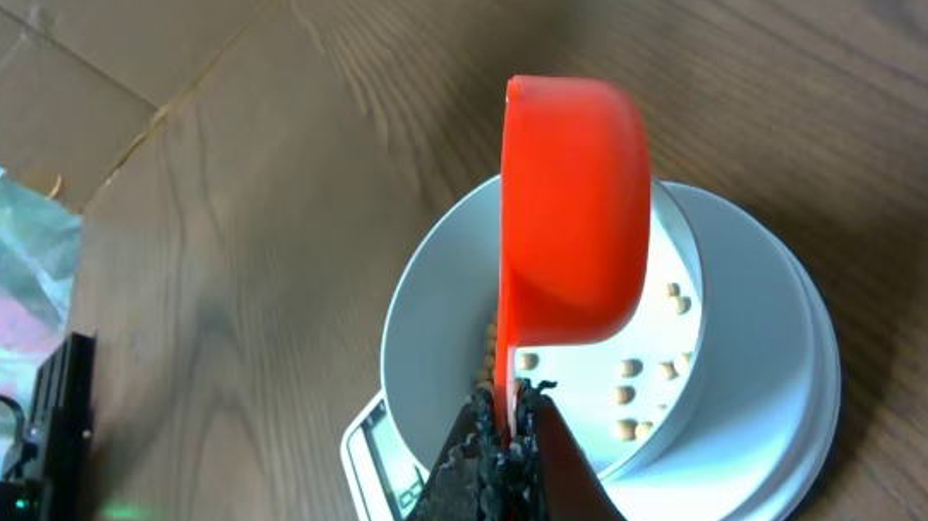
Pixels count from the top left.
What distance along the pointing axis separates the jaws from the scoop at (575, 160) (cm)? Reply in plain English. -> The forward distance from the fingertips along the gripper's axis to the scoop at (575, 160) is 3.4 cm.
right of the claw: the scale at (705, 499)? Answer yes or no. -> yes
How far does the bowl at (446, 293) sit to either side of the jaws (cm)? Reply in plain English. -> Seen from the wrist camera, the bowl at (446, 293) is offset from the fingertips by 1.9 cm left.
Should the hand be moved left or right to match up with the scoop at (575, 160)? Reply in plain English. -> To reach the scoop at (575, 160), the hand has to go right.
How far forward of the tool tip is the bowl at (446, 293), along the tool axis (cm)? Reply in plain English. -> Along the gripper's pointing direction, the bowl at (446, 293) lies ahead of the fingertips by 12.8 cm.
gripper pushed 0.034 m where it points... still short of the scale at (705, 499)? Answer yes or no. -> yes
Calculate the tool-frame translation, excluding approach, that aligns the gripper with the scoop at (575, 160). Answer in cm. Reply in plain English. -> The in-plane displacement from the gripper axis to the scoop at (575, 160) amounts to 1.6 cm right and 4.1 cm up.
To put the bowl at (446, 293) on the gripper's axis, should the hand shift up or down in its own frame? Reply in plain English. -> In the gripper's frame, pointing straight at the bowl at (446, 293) requires the gripper to move down.
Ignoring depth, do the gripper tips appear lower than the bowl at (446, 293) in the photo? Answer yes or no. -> Yes.
